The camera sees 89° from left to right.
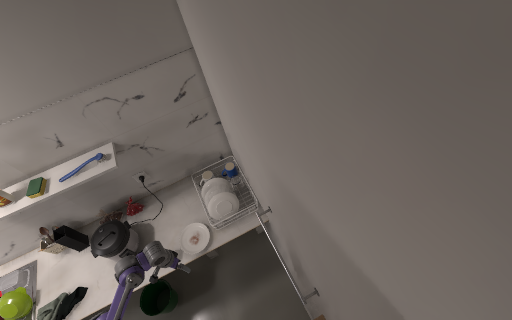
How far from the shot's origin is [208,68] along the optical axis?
110.2 centimetres

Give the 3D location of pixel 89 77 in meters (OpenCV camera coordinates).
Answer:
(-0.731, -0.362, 1.143)

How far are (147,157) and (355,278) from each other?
1.433m

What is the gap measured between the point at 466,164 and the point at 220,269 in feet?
7.823

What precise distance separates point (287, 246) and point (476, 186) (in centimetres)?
127.5

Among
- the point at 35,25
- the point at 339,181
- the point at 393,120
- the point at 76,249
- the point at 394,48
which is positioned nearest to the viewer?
the point at 394,48

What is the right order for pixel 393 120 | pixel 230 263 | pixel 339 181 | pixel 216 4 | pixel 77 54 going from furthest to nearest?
pixel 230 263
pixel 77 54
pixel 216 4
pixel 339 181
pixel 393 120

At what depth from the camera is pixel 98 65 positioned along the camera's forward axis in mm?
1124

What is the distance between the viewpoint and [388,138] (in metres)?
0.231

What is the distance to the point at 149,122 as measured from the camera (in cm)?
144.0

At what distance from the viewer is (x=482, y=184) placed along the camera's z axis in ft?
0.546

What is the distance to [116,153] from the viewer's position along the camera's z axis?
149.4 cm

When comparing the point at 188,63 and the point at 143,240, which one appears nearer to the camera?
the point at 188,63

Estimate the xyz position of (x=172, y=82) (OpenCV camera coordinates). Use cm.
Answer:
(-42.6, -39.5, 132.7)

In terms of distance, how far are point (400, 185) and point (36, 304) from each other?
2.139 metres

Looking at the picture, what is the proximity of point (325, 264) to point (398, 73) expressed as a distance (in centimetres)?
62.8

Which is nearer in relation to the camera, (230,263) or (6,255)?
(6,255)

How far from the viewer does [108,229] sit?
5.085 feet

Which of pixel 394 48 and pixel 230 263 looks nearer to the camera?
pixel 394 48

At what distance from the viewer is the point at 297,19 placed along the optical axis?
0.923ft

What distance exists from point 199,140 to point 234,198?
44.8 centimetres

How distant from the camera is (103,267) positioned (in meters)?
1.635

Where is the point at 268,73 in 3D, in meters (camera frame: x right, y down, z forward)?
(0.021, -0.147, 0.443)
